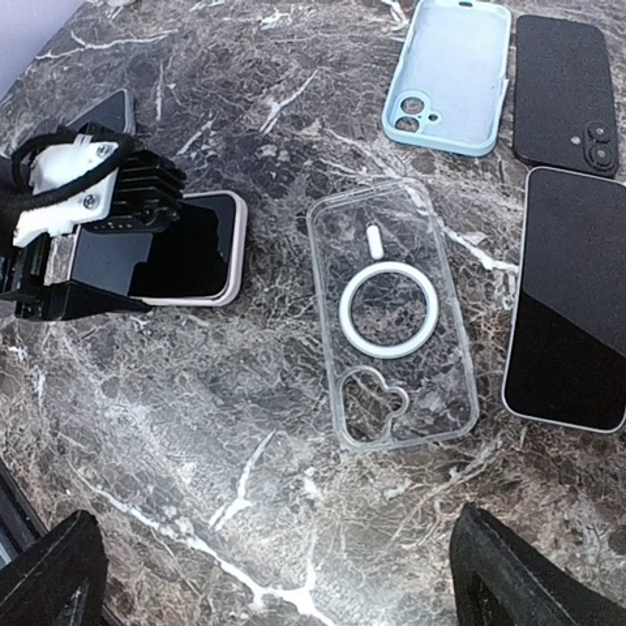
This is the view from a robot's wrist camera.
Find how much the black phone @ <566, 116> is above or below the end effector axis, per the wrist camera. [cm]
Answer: 10.4 centimetres up.
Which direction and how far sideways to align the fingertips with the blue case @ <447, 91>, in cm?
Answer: 11.4 centimetres right.
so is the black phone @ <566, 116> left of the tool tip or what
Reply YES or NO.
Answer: NO.
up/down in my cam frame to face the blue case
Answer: Up.
